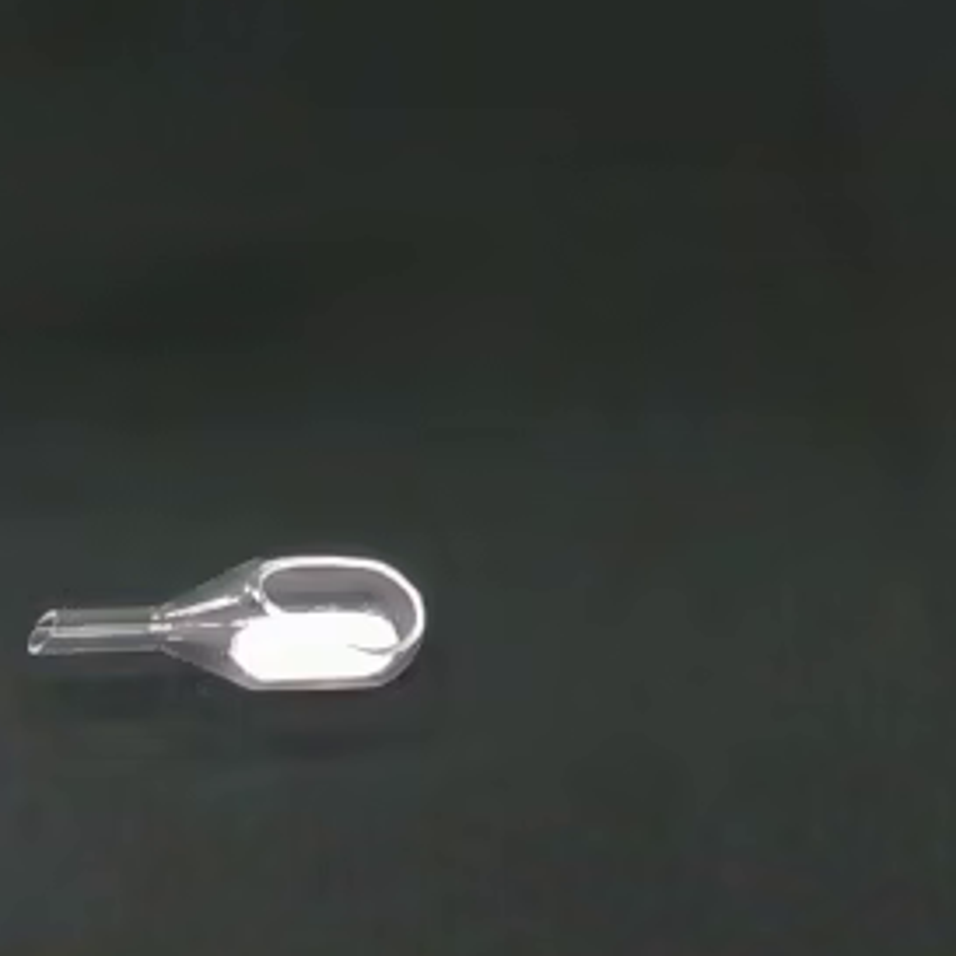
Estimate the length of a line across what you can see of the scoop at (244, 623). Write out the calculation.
Real span ≈ 10.8 cm
Opposite edges: (36, 623), (425, 623)
Span in the image = 425 − 36 = 389 px
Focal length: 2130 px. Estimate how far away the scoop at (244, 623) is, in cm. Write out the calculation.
Depth = focal length × real span ÷ span in the image = 2130 × 10.8 ÷ 389 = 59.1 cm
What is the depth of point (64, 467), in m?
0.640
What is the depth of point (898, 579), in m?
0.614
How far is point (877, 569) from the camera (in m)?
0.617
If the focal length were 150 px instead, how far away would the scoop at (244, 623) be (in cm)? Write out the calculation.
Depth = focal length × real span ÷ span in the image = 150 × 10.8 ÷ 389 = 4.2 cm
